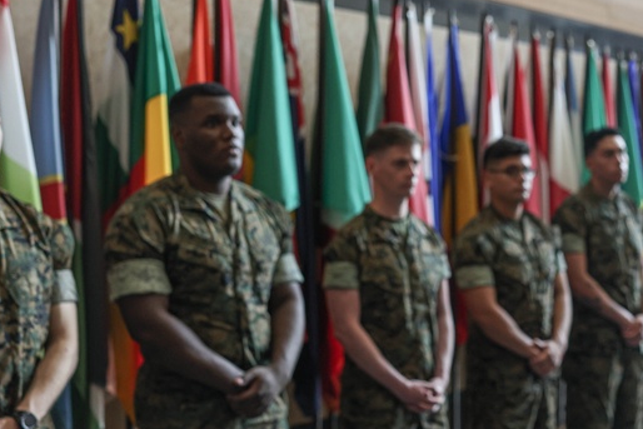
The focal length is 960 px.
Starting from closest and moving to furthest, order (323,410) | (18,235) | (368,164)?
(18,235) → (368,164) → (323,410)

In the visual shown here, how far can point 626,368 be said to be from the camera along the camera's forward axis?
359 centimetres

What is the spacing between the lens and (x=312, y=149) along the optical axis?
3.59 meters

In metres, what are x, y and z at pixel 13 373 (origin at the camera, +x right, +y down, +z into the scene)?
(-0.64, 0.33, 2.04)

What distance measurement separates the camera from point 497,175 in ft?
10.4

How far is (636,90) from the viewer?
503cm

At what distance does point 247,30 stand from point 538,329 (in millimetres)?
1490

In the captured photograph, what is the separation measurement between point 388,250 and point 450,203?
121cm

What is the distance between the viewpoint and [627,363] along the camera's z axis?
3588 millimetres

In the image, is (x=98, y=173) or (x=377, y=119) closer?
(x=98, y=173)

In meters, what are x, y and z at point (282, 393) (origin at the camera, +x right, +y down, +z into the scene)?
(-0.10, 0.46, 2.45)

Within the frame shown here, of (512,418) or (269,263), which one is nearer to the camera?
(269,263)

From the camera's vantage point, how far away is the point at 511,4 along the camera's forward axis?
15.1 feet

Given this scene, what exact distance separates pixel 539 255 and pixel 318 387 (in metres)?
0.88

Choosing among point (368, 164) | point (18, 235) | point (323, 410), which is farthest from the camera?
point (323, 410)

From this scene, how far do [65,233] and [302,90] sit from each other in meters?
1.44

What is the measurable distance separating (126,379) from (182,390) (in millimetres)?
669

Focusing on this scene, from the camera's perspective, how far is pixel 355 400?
2.73m

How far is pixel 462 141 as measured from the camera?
3955mm

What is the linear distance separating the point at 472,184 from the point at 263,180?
3.57 feet

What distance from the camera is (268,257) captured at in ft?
8.05

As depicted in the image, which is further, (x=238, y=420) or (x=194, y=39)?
(x=194, y=39)

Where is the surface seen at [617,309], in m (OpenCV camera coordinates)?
(1.10, 0.35, 3.48)
